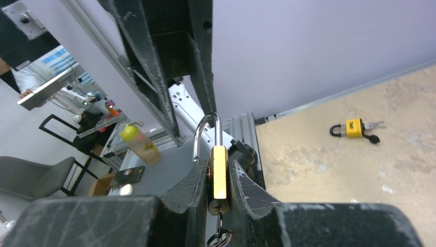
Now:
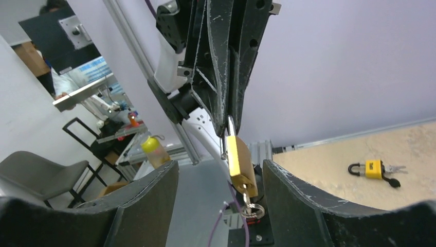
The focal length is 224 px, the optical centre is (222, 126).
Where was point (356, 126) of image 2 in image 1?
[335, 87]
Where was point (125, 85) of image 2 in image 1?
[93, 73]
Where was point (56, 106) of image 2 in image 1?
[22, 105]
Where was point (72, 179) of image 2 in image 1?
[61, 177]
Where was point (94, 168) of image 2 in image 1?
[83, 163]
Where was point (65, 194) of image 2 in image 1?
[57, 193]
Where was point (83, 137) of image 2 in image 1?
[63, 133]
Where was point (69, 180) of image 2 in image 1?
[58, 179]
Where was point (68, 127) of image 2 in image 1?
[45, 126]
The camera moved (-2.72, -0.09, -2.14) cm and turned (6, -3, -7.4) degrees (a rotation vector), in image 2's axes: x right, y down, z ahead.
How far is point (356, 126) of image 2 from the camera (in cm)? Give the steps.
Same point in image 1: (335, 87)
Lens distortion: small
Without the rotation = (335, 87) rotated by (-6, 3, 7.4) degrees = (352, 126)
Disparity in x = 352 - 356 = -4 px, too small to triangulate
Depth by eye ~ 75.0 cm
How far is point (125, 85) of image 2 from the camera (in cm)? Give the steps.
Same point in image 1: (93, 73)
Lens distortion: small
Without the rotation = (93, 73) rotated by (-6, 3, 7.4) degrees = (117, 84)
Disparity in x = 117 - 125 = -8 px, too small to triangulate
Depth by eye ~ 98.6 cm
